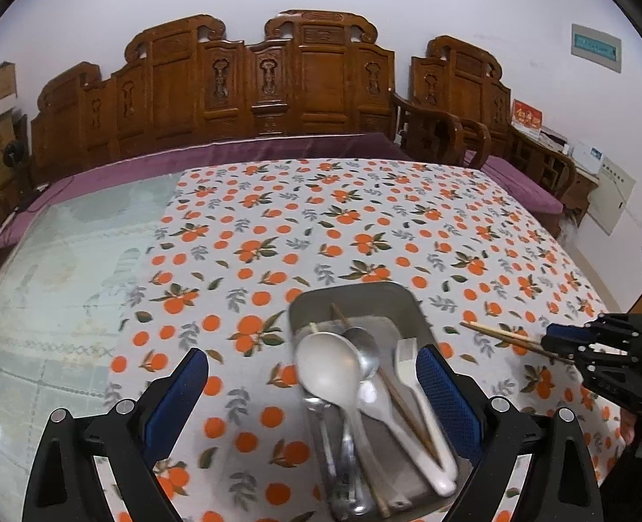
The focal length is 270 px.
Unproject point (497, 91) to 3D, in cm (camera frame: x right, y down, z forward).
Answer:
(104.3, -101.4, 110.6)

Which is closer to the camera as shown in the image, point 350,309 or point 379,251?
point 350,309

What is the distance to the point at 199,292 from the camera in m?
0.304

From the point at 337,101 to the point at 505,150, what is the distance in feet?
3.499

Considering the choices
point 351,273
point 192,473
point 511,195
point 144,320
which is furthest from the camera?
point 511,195

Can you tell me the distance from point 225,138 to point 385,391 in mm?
1216

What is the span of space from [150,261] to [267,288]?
18.8cm

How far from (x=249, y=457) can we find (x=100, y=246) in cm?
43.4

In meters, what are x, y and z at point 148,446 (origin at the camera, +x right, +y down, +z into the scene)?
(-0.049, 0.052, 0.052)

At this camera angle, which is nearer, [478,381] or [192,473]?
[192,473]

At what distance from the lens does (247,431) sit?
0.634 feet

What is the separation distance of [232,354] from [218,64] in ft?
4.136

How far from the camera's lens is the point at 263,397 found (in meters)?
0.218

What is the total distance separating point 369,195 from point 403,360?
13.43 inches

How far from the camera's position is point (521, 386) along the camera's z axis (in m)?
0.223

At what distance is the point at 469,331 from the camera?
0.282m

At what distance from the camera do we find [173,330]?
26.1cm

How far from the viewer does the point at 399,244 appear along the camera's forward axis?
393 mm

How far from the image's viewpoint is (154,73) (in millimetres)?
868

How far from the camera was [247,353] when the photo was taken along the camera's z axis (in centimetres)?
25.1

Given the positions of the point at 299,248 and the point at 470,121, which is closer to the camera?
the point at 299,248

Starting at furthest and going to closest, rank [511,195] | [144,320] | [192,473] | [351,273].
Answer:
[511,195], [351,273], [144,320], [192,473]

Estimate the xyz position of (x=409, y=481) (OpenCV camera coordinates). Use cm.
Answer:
(7.7, 18.3, 16.2)
